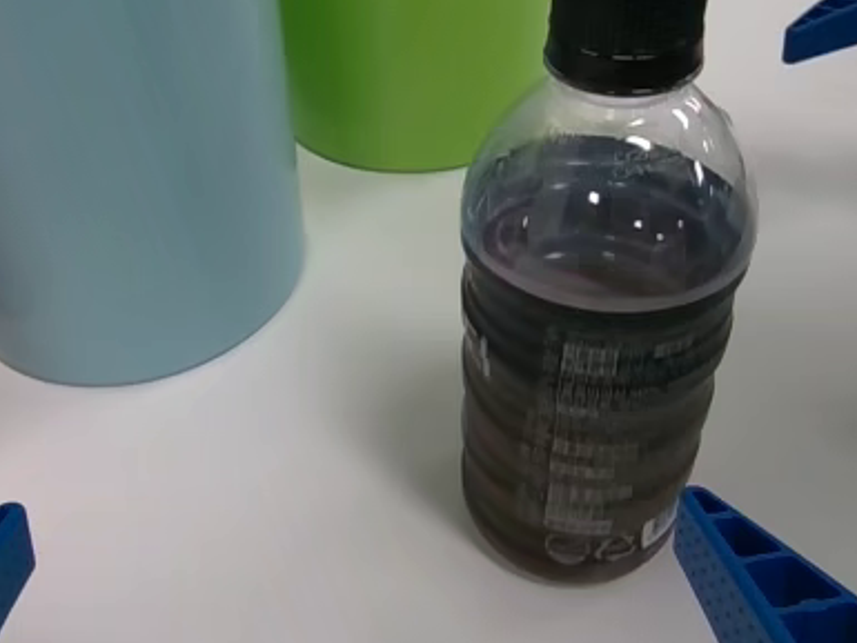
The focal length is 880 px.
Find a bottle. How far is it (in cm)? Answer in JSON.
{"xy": [608, 248], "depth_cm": 18.6}
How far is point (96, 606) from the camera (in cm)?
27.3
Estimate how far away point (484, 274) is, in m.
0.205
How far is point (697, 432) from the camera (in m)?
0.234
